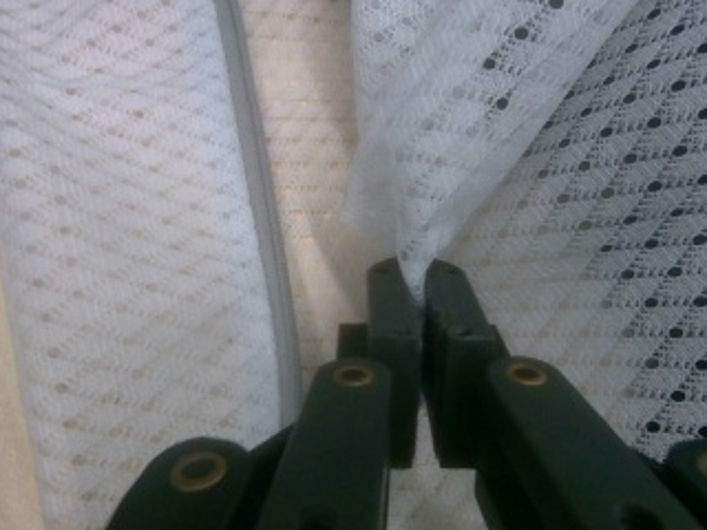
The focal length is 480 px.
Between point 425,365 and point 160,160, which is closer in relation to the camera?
point 425,365

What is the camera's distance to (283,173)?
126 millimetres

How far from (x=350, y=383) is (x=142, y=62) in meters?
0.10

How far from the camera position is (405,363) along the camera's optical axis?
80mm

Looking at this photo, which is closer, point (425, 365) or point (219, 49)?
point (425, 365)

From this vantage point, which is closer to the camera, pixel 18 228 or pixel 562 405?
pixel 562 405

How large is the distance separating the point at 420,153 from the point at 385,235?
2.2 centimetres

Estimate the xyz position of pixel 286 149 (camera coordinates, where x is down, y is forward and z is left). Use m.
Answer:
(-0.031, 0.127, 0.018)

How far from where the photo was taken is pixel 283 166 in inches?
4.96

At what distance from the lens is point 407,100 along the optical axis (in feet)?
0.31

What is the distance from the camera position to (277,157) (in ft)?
0.41

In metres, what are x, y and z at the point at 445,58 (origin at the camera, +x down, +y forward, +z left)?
(-0.040, 0.092, -0.018)

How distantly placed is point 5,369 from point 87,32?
0.09 metres

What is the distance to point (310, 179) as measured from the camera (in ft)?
0.36

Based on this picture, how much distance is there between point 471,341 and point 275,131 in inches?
3.13

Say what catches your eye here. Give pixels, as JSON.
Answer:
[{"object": "grey zipper", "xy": [259, 221]}, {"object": "white mesh", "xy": [429, 166]}]

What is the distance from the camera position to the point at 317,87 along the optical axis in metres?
0.13

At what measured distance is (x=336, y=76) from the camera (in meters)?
0.13
